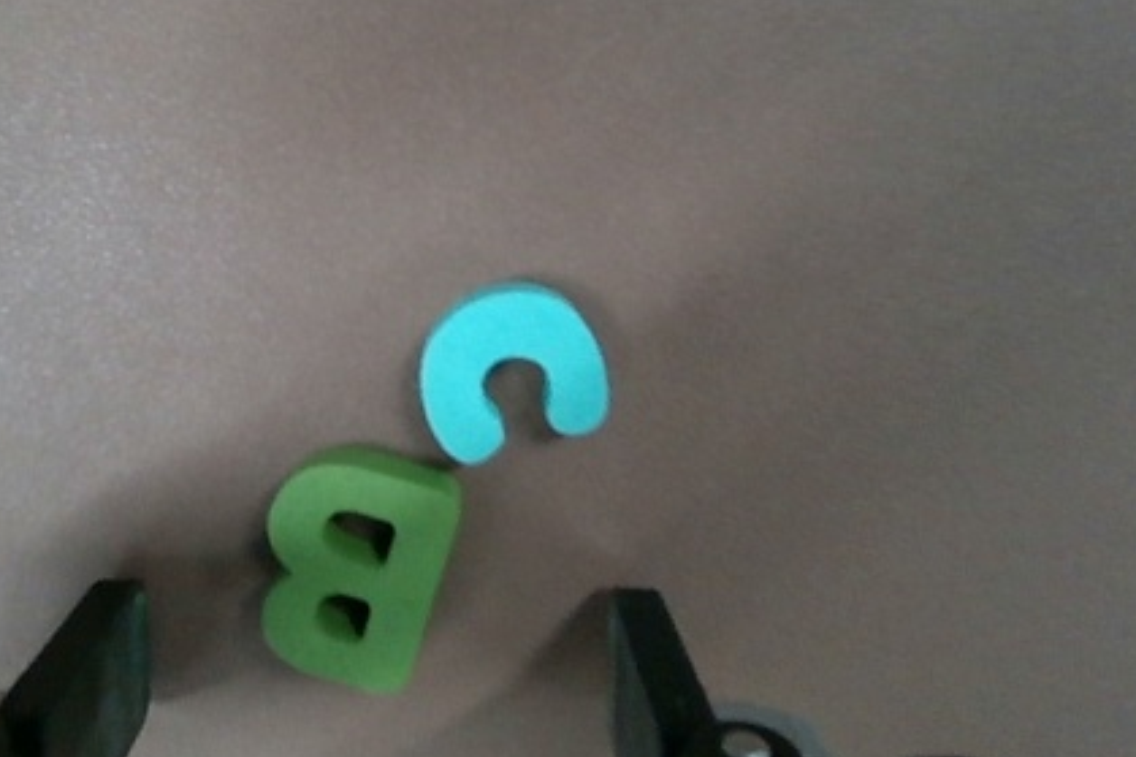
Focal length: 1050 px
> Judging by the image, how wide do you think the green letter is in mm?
24 millimetres
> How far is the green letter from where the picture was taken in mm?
153 millimetres
